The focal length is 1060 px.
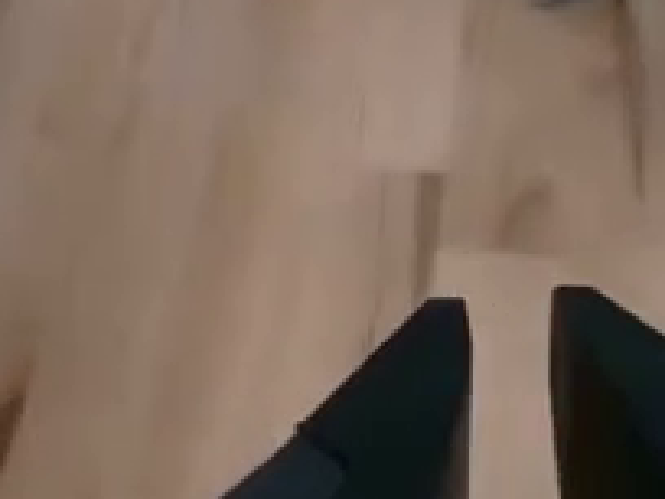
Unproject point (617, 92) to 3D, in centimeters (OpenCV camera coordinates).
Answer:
(10.8, -5.9, 38.6)

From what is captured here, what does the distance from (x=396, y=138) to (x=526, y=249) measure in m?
0.066

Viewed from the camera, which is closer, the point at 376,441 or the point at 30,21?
the point at 376,441

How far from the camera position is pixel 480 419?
0.342 meters

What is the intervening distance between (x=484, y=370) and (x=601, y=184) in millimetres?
81

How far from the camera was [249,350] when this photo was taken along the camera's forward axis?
0.365 metres

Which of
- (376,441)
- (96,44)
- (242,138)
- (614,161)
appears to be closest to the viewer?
(376,441)

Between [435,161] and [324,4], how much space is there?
0.087 meters

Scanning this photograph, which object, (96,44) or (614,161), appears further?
(96,44)

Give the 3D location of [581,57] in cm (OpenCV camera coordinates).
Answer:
(9.6, -7.4, 39.6)

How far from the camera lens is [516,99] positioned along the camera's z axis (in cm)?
39.2

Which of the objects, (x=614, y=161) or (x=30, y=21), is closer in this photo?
(x=614, y=161)

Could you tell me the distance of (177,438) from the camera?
356 millimetres

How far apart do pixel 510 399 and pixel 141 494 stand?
4.77 inches

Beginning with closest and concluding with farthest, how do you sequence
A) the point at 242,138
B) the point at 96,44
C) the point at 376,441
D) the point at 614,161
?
the point at 376,441 < the point at 614,161 < the point at 242,138 < the point at 96,44

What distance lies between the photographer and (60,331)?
379 millimetres

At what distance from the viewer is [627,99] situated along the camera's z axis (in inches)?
15.16

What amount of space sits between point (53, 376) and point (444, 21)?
0.643 ft

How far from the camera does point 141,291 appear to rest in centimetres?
38.1

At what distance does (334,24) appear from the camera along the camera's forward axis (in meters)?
0.419

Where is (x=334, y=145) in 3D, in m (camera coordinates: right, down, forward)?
(0.001, -0.040, 0.395)

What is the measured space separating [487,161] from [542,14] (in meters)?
0.070

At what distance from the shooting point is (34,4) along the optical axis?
44.6cm
